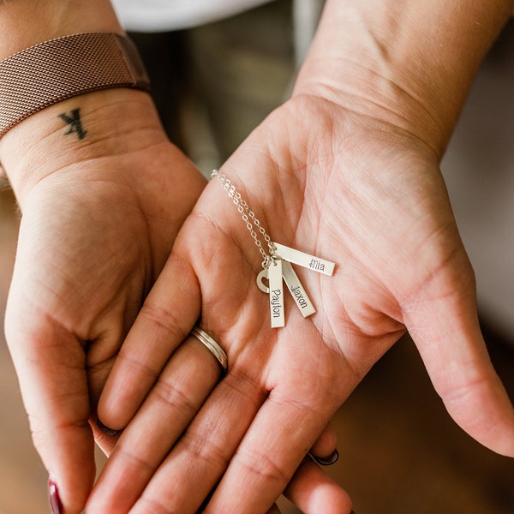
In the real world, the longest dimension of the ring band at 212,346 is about 1.9 cm.
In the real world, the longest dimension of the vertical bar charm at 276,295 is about 2.4 cm.
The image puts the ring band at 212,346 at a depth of 30.6 cm.
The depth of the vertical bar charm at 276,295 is 31.5 cm.
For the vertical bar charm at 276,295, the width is 0.5 cm.
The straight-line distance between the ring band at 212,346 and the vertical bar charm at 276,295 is 3.1 cm.
